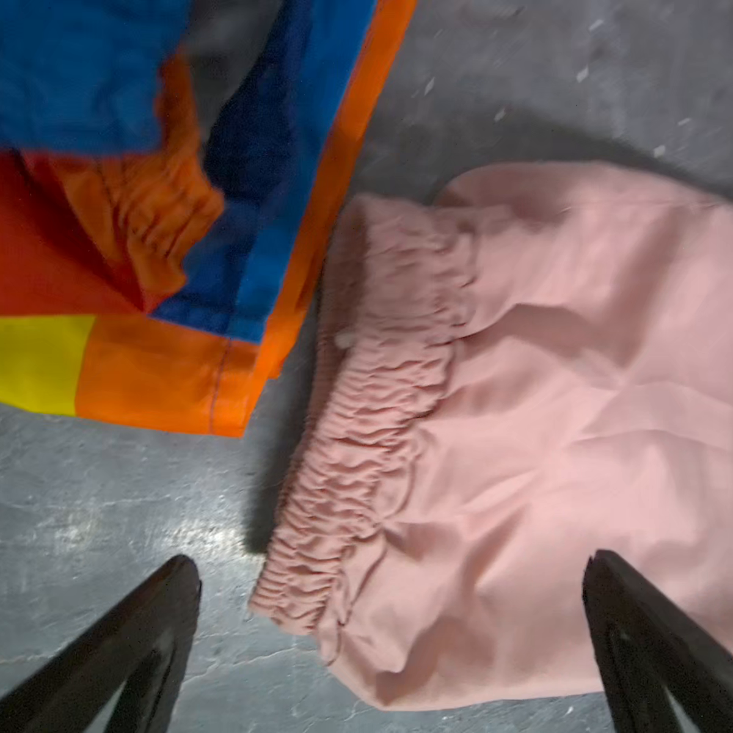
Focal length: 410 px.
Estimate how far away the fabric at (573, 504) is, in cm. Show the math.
Real size ≈ 25.4 cm
Edge pixels: (529, 697), (649, 174)
Size in the image = sqrt((649 - 529)^2 + (697 - 174)^2) = 537 px
Distance from the camera = focal length * real size / size in the image = 410 * 25.4 / 537 = 19.4 cm
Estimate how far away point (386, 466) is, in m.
0.156
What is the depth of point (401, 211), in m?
0.144
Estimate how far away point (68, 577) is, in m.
0.156
